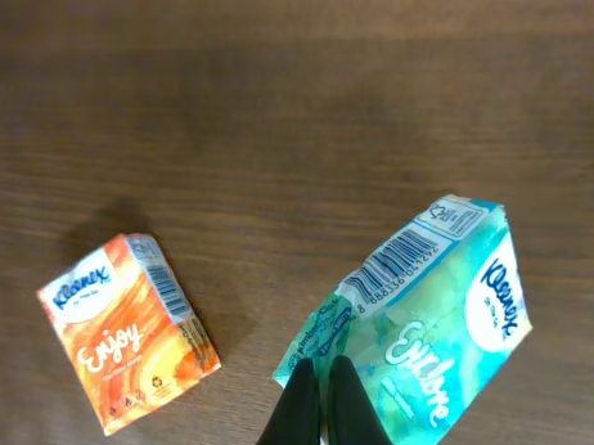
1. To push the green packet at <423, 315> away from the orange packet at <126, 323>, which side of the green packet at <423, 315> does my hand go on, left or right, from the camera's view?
left
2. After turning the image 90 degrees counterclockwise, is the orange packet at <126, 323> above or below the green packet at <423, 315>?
below
